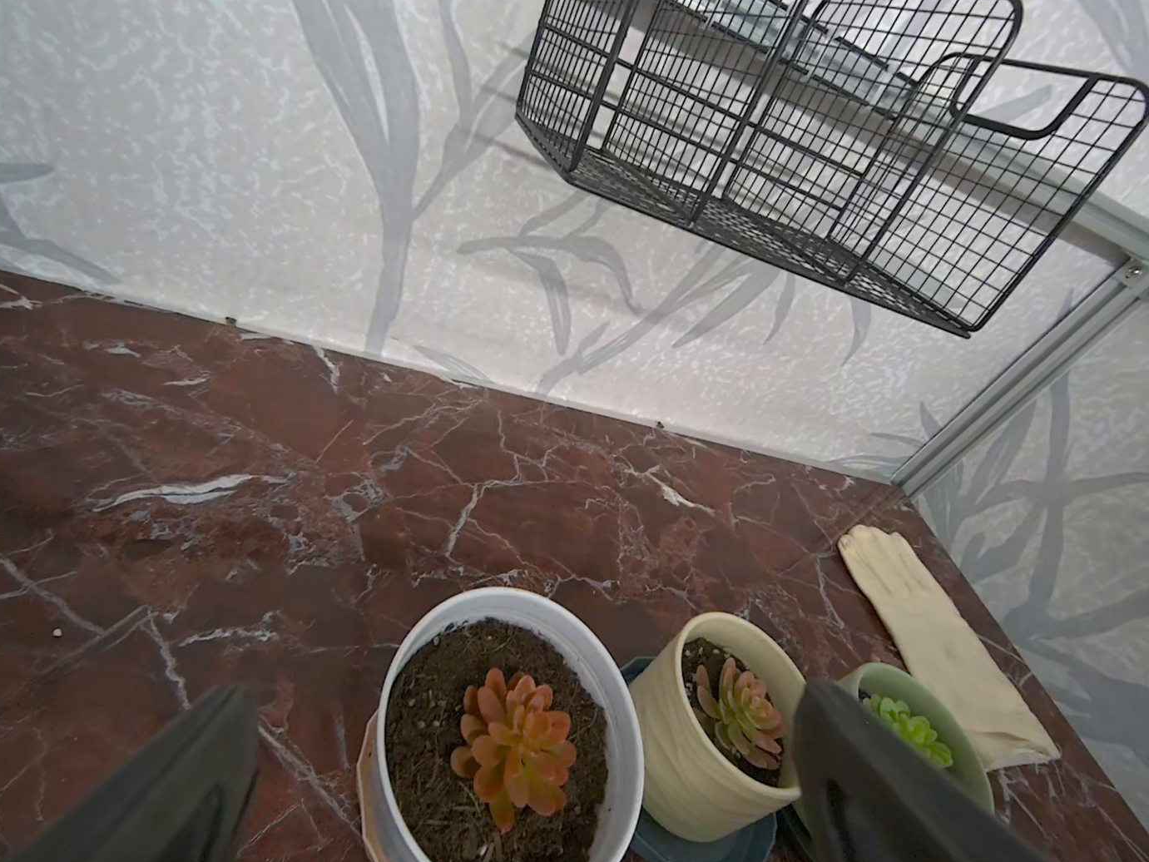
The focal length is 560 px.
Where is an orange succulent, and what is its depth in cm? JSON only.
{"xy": [515, 757], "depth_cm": 26.2}
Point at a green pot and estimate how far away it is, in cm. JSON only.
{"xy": [881, 681], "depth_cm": 41.2}
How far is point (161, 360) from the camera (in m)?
0.481
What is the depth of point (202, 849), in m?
0.082
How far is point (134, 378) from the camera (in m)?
0.459
